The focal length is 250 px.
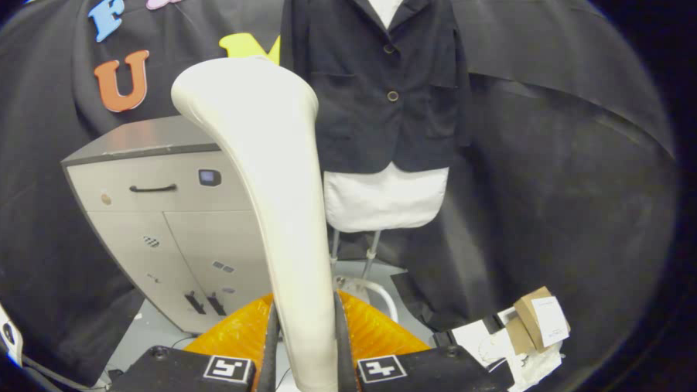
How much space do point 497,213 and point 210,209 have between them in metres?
0.933

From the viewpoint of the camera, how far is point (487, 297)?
2.976ft

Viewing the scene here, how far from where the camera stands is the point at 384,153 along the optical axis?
1.786 ft

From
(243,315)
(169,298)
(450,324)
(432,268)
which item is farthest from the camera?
(432,268)

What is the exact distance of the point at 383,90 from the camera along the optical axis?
1.612ft

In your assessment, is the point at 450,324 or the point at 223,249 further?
the point at 450,324

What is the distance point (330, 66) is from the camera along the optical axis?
0.442 m

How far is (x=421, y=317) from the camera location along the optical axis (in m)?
1.104

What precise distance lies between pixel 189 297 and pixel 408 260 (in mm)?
1184

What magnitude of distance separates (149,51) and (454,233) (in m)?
1.628

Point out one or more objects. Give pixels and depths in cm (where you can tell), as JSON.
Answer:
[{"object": "grey cabinet", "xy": [157, 215], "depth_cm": 41.4}, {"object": "garment stand", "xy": [362, 284]}, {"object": "garment steamer", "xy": [273, 199]}, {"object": "dark blazer", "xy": [383, 66], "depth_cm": 46.7}, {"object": "white shirt", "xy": [385, 199], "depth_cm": 59.9}]

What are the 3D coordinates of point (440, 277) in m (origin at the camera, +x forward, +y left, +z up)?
(1.185, -0.498, -0.481)

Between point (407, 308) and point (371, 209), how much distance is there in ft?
2.881

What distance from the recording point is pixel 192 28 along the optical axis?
58.8 cm

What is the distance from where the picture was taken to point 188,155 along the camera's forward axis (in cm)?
36.9

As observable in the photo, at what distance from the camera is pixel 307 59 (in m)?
0.447

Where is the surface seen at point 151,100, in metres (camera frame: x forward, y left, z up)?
(0.690, 0.771, 0.455)

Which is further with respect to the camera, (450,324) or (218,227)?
(450,324)
